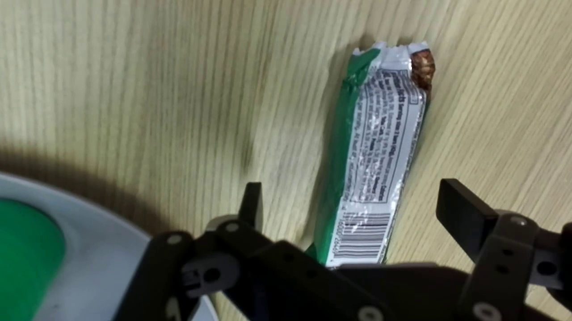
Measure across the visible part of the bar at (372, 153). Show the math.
Real size ≈ 4.1 cm
Edges: (329, 146), (411, 161)
Size in the image = √((411 - 329)² + (161 - 146)²) = 83 px
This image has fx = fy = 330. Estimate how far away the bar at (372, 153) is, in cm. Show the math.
Depth = focal length · real size / size in the image = 330 · 4.1 / 83 = 16.3 cm
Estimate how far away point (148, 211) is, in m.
0.193
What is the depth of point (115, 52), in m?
0.154
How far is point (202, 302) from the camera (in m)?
0.211
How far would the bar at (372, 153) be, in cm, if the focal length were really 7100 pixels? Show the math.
Depth = focal length · real size / size in the image = 7100 · 4.1 / 83 = 350.7 cm
